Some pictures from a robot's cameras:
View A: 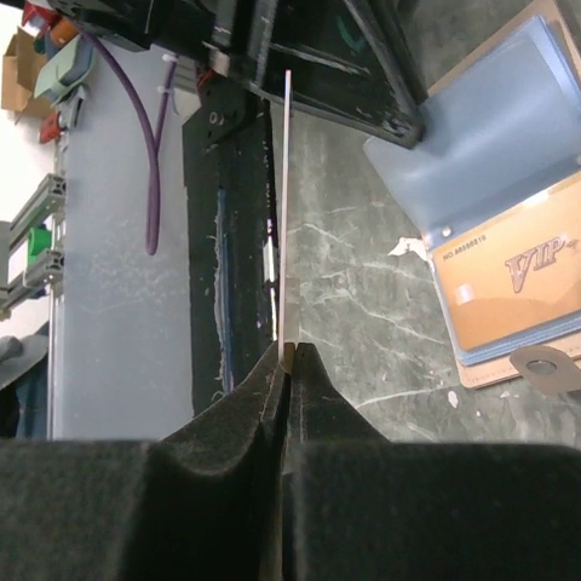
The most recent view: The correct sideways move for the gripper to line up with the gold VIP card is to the right.
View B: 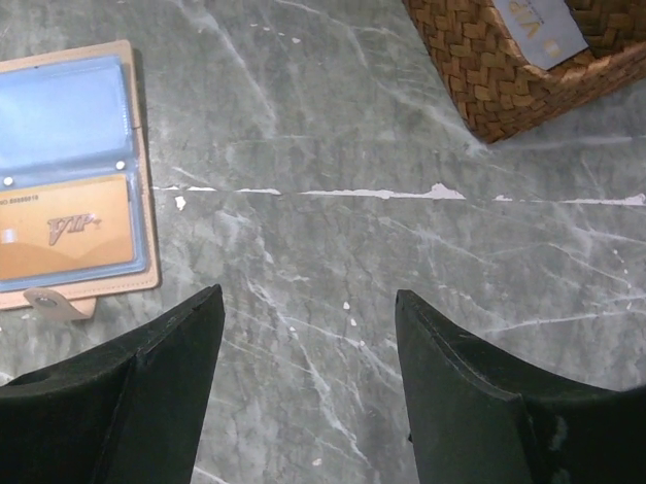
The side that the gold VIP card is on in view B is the left.
